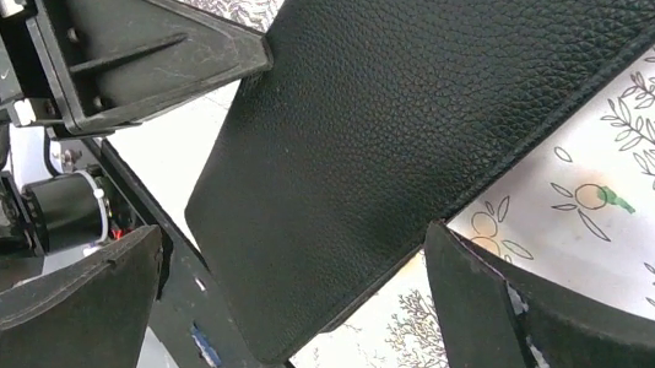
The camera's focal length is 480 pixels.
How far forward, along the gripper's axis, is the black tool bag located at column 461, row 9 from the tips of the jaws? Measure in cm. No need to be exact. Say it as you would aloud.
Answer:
four centimetres
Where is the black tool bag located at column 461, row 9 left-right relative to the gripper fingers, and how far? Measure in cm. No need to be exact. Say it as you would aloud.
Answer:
right by five centimetres
